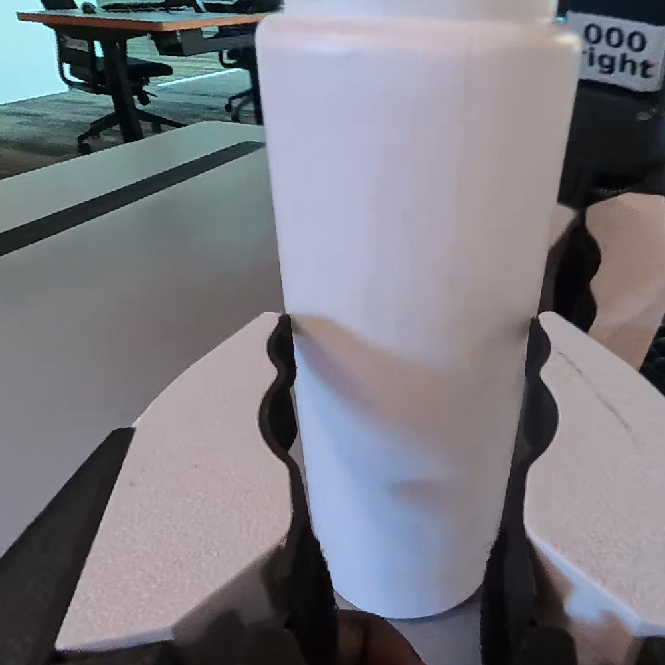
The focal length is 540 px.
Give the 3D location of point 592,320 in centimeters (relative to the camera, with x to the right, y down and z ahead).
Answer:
(7.8, -0.3, 14.8)

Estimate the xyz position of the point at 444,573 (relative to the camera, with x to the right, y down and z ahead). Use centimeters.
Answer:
(3.7, 7.7, 16.2)

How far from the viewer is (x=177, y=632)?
0.063m

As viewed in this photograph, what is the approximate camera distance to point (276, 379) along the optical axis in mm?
104

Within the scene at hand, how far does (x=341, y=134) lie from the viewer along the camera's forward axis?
4.01 inches

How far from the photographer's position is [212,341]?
36.3 centimetres

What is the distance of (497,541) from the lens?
19.9 cm

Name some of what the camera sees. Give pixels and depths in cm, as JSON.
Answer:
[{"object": "tall white plastic bottle", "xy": [407, 271], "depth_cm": 11.1}, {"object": "dark grey desk", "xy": [17, 375], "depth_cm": 34.5}]

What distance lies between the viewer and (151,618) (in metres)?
0.065

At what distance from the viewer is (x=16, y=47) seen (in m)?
4.946

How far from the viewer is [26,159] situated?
3.502 metres
